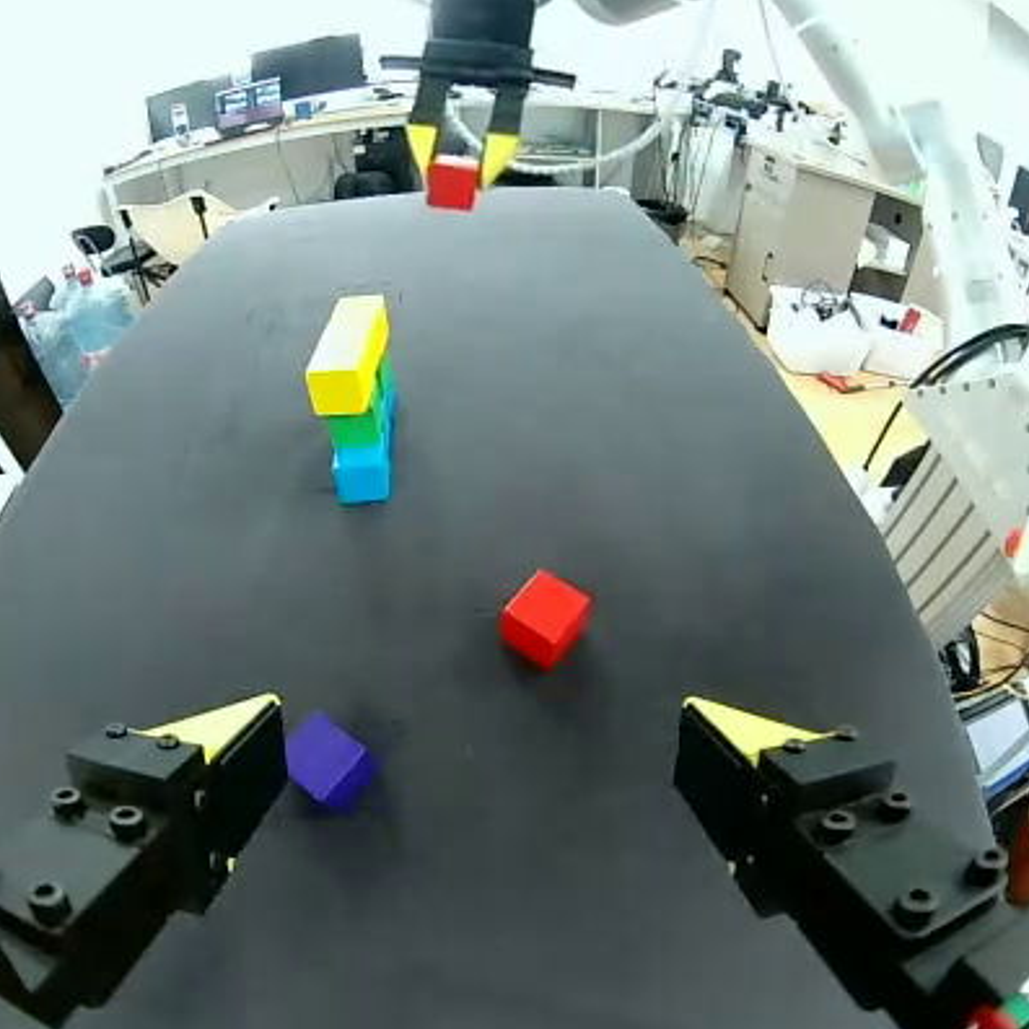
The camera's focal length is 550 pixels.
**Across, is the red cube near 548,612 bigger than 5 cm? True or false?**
False.

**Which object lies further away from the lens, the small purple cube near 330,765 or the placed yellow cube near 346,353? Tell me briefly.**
the placed yellow cube

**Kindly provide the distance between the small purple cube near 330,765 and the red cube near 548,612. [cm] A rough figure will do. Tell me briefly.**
It comes to 12 cm.

